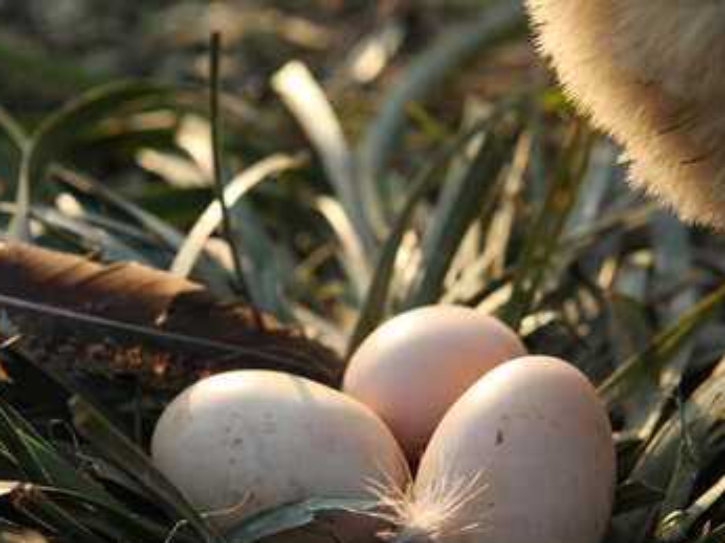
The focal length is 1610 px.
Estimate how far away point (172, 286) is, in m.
0.384
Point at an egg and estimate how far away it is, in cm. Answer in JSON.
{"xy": [512, 493], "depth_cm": 32.4}
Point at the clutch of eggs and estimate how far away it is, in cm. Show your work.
Location: (436, 424)
Opposite edges: (156, 428), (612, 487)
Span in pixels = √((612 - 156)² + (487 - 428)²) = 460 px
Actual span ≈ 9.6 cm
Depth = focal length · actual span / span in pixels = 1610 · 9.6 / 460 = 33.6 cm
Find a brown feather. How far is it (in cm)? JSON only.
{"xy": [78, 311], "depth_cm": 38.0}
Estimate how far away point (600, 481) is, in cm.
33.0
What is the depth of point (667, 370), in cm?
39.1
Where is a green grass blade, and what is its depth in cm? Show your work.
Location: (403, 225)
Opposite edges: (348, 353), (512, 99)
Span in pixels = √((512 - 348)² + (353 - 99)²) = 302 px
Actual span ≈ 7.7 cm
Depth = focal length · actual span / span in pixels = 1610 · 7.7 / 302 = 41.0 cm
